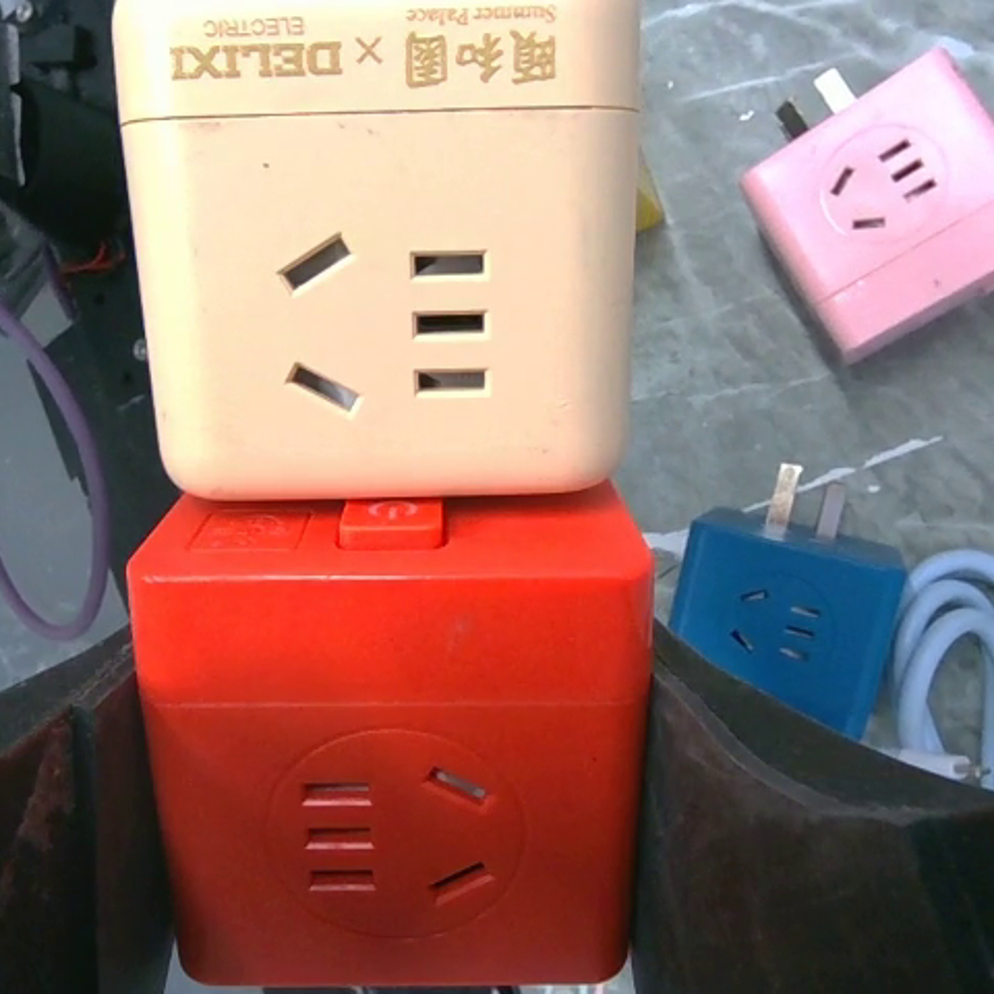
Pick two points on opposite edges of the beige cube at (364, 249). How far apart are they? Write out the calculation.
True size ≈ 5.4 cm
Endpoints: (137, 249), (632, 249)
Size in pixels = 632 - 137 = 495 px
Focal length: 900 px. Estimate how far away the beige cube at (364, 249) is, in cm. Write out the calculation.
Depth = focal length × true size / size in pixels = 900 × 5.4 / 495 = 9.8 cm
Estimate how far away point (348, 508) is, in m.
0.106
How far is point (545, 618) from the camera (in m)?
0.096
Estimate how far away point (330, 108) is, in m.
0.092
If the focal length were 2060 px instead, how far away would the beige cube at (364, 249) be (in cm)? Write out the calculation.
Depth = focal length × true size / size in pixels = 2060 × 5.4 / 495 = 22.5 cm
